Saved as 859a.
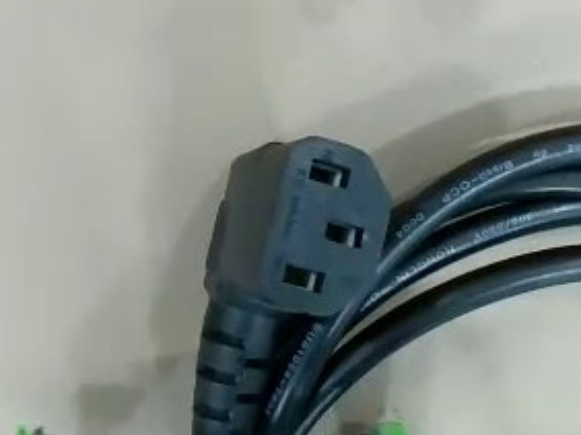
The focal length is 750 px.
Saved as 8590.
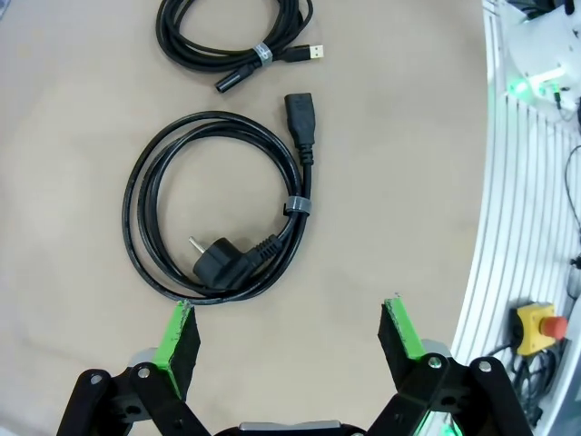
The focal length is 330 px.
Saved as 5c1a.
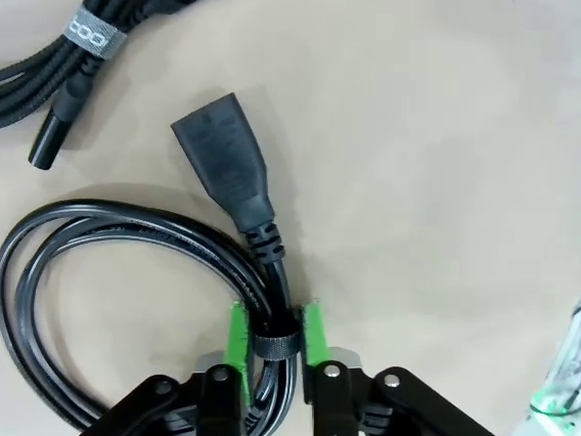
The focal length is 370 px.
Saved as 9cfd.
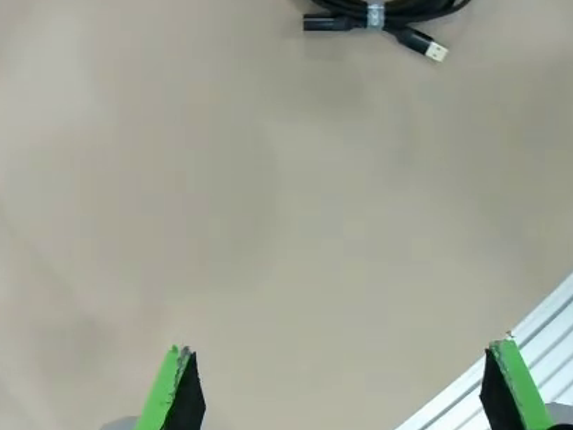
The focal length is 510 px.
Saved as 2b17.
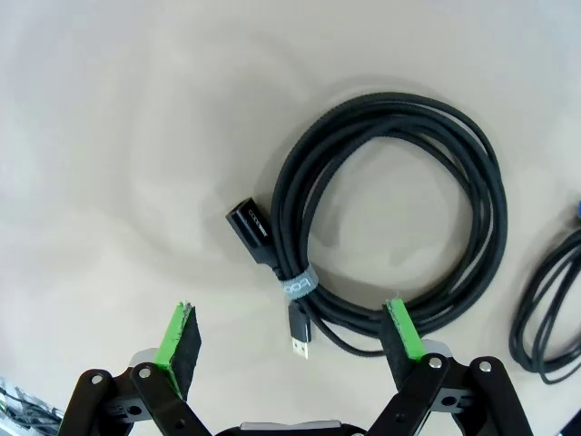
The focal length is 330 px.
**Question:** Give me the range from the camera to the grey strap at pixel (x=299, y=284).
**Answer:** 6.4 in

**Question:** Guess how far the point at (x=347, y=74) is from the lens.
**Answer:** 5.7 in

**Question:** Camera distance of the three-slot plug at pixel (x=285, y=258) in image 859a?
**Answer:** 4.2 in

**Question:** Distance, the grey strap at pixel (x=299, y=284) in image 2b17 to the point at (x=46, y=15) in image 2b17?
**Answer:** 8.5 in

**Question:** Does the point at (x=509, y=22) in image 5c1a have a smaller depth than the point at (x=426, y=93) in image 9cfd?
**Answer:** Yes

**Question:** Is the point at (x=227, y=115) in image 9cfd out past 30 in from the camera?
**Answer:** No

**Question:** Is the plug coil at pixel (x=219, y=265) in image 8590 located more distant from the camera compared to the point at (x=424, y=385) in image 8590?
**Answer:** Yes

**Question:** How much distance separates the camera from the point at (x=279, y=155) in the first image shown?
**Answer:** 4.3 in

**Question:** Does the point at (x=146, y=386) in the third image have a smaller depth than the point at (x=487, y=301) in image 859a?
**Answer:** Yes

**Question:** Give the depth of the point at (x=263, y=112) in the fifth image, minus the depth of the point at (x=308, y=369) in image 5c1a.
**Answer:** 1.7 in

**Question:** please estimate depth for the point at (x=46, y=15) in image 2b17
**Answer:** 4.9 in

